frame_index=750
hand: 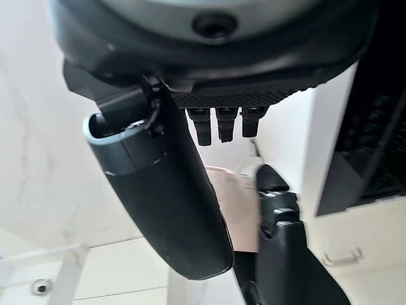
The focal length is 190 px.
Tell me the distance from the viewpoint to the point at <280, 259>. About 13.4 centimetres
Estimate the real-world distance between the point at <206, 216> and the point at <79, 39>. About 7.5 centimetres
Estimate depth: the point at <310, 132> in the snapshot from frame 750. About 26.1 centimetres
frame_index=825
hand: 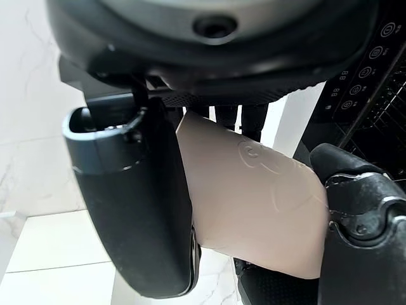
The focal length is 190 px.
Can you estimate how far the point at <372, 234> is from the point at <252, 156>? About 6.2 centimetres
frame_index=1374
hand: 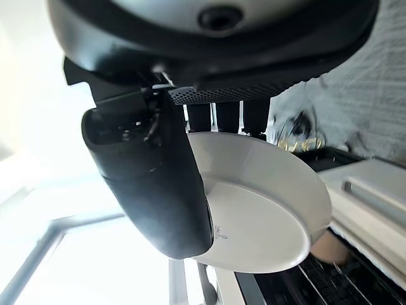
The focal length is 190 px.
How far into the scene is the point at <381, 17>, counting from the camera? About 66.4 centimetres
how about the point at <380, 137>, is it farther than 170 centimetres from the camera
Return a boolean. False
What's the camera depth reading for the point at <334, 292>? About 39.4 centimetres
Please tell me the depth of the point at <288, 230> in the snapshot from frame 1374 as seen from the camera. About 13.2 centimetres
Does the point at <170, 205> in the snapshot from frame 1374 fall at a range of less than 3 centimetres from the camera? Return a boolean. False
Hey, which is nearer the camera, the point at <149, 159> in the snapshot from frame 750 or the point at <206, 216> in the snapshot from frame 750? The point at <149, 159> in the snapshot from frame 750
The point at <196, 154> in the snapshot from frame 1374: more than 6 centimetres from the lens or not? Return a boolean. True
